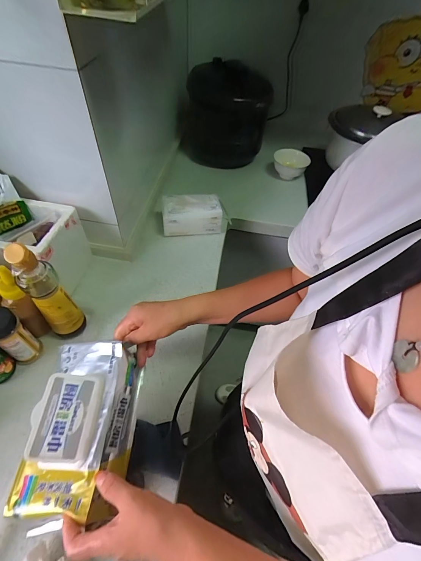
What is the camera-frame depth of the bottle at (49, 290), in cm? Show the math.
Edges: (10, 243), (78, 334)
Physical span across the view ≈ 20.6 cm
Span in the image = √((78 − 10)² + (334 − 243)²) = 114 px
Focal length ≈ 280 px
Distance from the camera = focal length × physical span / span in the image = 280 × 20.6 / 114 = 50.6 cm
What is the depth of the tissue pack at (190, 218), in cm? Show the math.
Edges: (162, 218), (226, 215)
Physical span across the view ≈ 18.0 cm
Span in the image = √((226 − 162)² + (218 − 215)²) = 64 px
Distance from the camera = focal length × physical span / span in the image = 280 × 18.0 / 64 = 78.8 cm
